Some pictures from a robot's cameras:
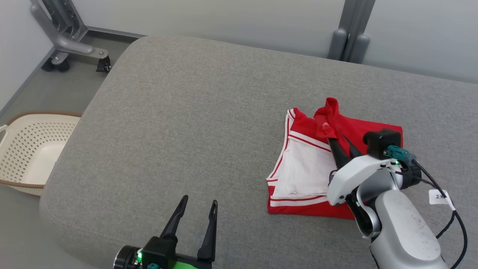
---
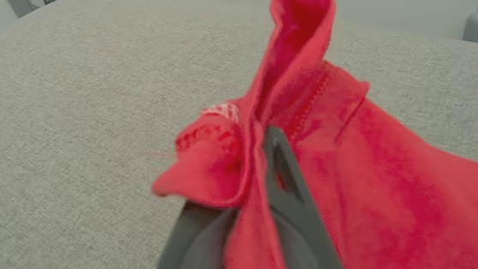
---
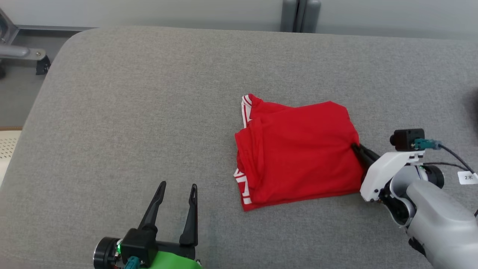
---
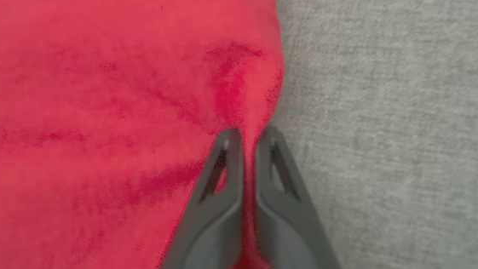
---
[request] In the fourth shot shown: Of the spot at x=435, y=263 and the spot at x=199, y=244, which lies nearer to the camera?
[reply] The spot at x=199, y=244.
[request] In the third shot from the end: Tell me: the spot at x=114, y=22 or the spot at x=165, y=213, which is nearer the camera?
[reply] The spot at x=165, y=213.
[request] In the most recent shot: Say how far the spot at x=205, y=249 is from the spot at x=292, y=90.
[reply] 6.6 cm.
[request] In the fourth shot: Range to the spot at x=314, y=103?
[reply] 12.1 cm.
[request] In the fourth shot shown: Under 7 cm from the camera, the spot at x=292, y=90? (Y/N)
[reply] N.
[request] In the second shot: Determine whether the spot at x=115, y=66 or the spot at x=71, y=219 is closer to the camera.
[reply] The spot at x=71, y=219.
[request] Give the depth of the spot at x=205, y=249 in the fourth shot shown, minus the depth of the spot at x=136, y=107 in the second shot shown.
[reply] -25.4 cm.
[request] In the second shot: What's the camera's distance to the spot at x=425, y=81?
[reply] 29.9 cm.
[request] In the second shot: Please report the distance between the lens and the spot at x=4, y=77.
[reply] 40.3 cm.
